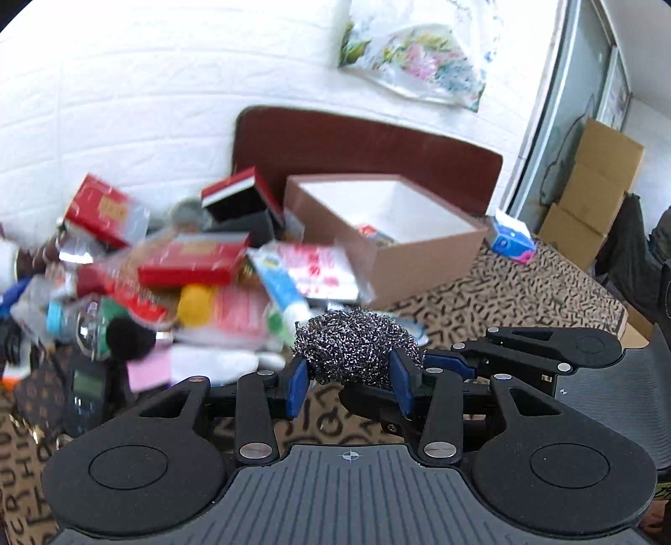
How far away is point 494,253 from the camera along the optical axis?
765 mm

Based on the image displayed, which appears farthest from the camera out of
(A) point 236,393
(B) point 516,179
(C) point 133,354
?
(B) point 516,179

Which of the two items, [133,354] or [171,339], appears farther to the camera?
[171,339]

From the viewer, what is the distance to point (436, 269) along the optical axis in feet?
1.707

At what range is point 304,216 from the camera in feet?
1.690

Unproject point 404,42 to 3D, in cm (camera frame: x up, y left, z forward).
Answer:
(47.3, -11.2, 46.9)

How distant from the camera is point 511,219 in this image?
0.783 metres

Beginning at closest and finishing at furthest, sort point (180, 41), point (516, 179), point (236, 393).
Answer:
1. point (236, 393)
2. point (180, 41)
3. point (516, 179)

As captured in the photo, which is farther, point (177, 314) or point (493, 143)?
point (493, 143)

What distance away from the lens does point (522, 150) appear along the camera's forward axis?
3.343 ft

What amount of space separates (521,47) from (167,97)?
3.431ft

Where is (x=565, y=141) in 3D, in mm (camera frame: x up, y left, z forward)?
(723, -1104, 1175)

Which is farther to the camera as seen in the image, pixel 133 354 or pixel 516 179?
pixel 516 179

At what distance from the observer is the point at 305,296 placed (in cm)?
37.1

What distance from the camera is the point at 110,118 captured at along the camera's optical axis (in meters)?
0.327

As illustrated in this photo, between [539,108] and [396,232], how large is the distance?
0.876 metres

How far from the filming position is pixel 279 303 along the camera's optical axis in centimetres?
30.7

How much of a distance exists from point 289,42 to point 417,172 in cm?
44.8

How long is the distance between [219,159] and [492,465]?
1.848 ft

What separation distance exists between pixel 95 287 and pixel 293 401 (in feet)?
0.978

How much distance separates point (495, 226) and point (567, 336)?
0.669 m

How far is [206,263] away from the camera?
0.287 m

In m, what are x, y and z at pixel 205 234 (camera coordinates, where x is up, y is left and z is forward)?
(0.067, 0.188, 0.385)
